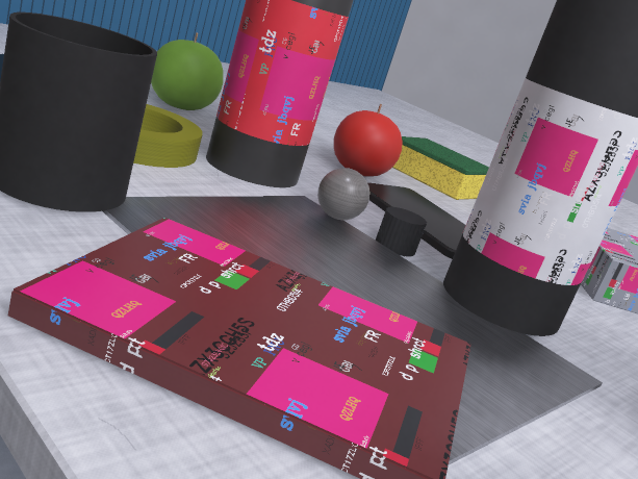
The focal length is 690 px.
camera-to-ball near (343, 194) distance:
21.4 inches
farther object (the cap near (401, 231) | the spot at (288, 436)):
The cap near (401, 231)
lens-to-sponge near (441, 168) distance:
30.6 inches
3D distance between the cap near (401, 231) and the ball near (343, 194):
2.1 inches
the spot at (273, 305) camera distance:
14.3 inches
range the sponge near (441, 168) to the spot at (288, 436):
21.3 inches
